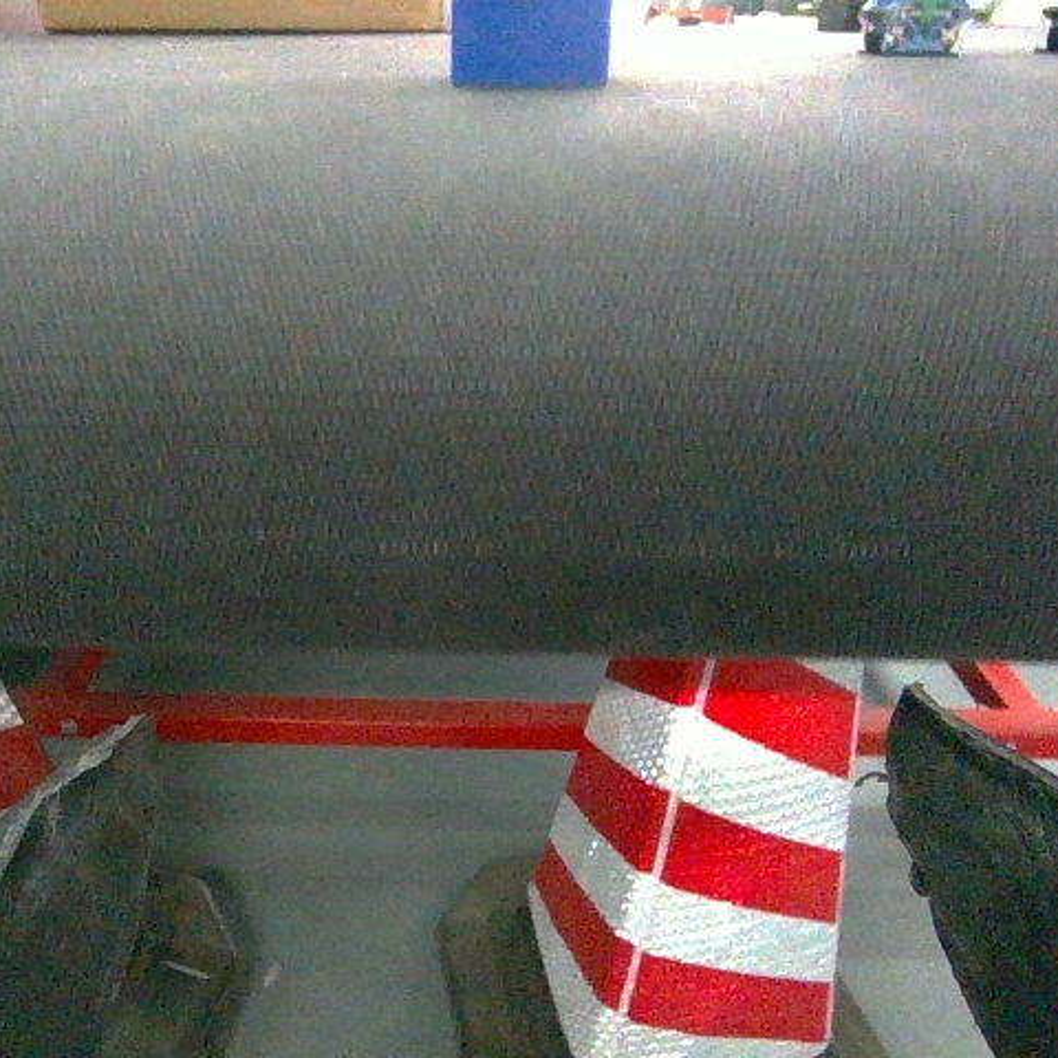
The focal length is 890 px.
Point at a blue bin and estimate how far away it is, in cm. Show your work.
Position in the image: (505, 42)
Edge pixels: (452, 44), (609, 44)
Span in pixels = 609 - 452 = 157 px
Physical span ≈ 4.4 cm
Depth = focal length * physical span / span in pixels = 890 * 4.4 / 157 = 24.9 cm
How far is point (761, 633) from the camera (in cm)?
14.6
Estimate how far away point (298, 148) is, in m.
0.176
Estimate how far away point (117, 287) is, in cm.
14.2
